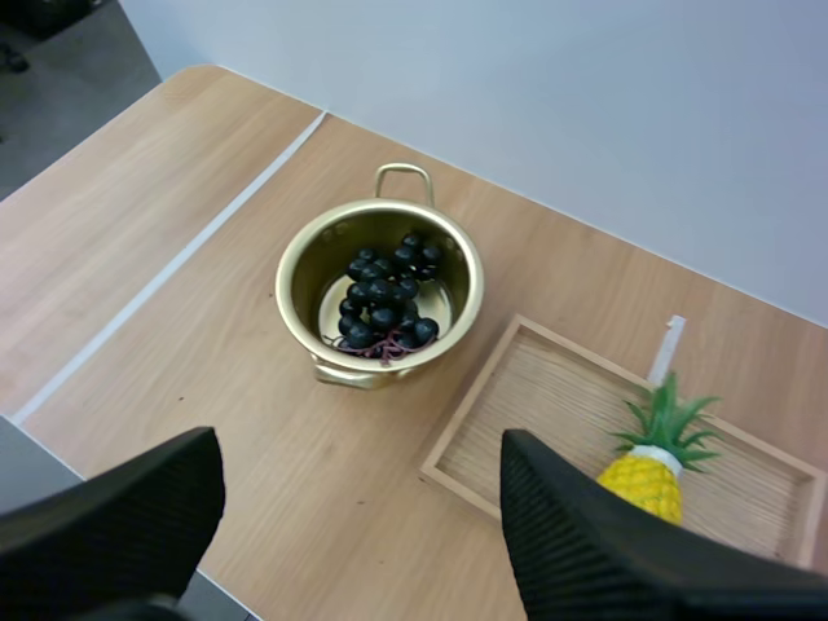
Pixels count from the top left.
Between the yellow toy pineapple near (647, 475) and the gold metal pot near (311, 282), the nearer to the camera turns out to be the yellow toy pineapple.
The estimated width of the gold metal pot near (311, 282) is 16.4cm.
